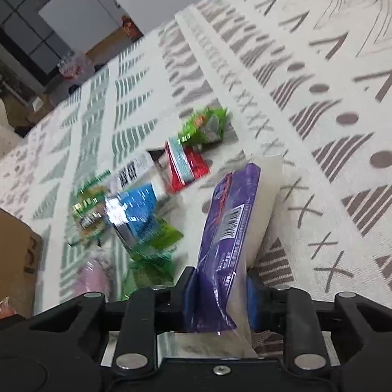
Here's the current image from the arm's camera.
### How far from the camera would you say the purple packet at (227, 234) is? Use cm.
13.8 cm.

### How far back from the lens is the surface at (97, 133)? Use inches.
17.0 in.

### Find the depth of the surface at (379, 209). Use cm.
14.9 cm.

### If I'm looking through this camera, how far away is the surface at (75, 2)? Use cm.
206.6 cm.

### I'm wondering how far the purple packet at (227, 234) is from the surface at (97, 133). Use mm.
353 mm.

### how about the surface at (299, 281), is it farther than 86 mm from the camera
Yep.

